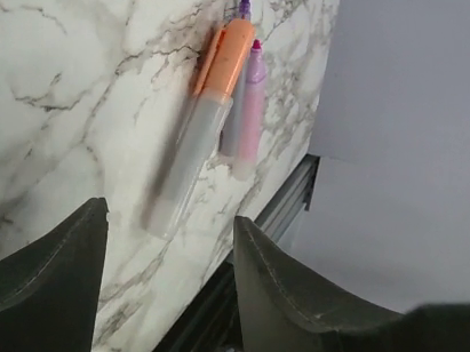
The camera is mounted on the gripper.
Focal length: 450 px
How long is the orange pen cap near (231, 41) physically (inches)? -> 1.6in
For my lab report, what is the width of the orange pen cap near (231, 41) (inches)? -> 0.8in
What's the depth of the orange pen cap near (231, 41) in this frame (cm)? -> 23.3cm
